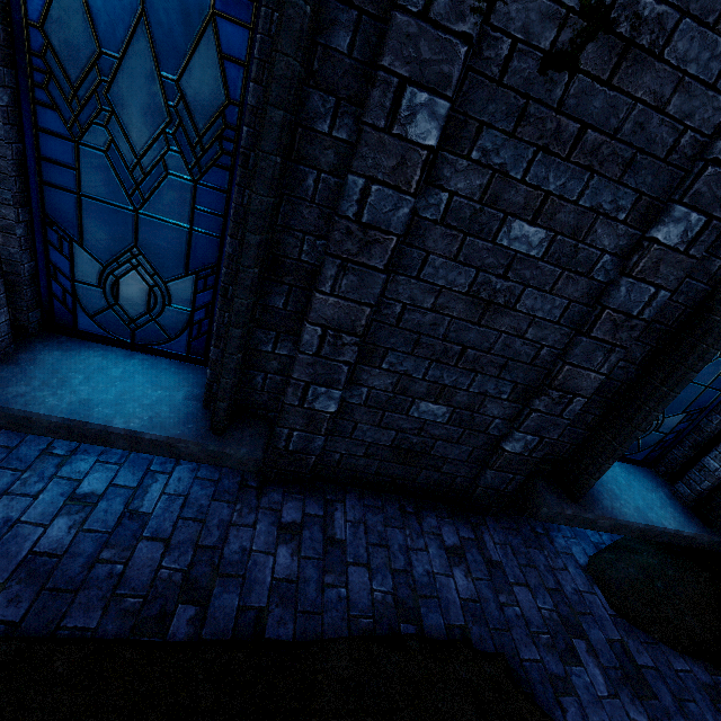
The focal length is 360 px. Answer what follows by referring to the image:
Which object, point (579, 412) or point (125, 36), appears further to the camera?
point (579, 412)

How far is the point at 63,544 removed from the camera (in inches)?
91.3

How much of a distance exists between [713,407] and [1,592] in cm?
608

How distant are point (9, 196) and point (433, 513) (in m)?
4.09

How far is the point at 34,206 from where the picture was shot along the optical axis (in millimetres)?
2428

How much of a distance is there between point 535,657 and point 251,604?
2136 mm

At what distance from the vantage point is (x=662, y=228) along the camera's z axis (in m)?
2.32

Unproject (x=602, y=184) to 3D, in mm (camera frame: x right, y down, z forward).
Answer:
(1490, -1087, 2223)

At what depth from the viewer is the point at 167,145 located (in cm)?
230

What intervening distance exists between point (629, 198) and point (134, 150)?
10.4 ft

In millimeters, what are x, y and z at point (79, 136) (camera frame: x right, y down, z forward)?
(-1753, -1394, 2248)

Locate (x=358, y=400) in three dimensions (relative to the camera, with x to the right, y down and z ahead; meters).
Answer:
(-0.01, 0.33, 2.95)

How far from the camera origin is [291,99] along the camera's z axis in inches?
67.3

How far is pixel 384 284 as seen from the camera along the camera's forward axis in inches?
96.7

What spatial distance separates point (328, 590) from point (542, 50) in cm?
356

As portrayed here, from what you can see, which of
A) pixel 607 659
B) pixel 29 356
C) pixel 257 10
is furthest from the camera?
pixel 607 659

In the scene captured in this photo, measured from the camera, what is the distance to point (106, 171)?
7.72ft

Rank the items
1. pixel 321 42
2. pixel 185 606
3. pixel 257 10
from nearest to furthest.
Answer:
pixel 321 42 < pixel 257 10 < pixel 185 606

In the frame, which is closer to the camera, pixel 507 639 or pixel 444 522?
pixel 507 639

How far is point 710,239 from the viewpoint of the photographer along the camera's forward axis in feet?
7.81

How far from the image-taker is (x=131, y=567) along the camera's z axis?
233 cm

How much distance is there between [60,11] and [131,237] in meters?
1.18

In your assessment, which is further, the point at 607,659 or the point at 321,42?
the point at 607,659
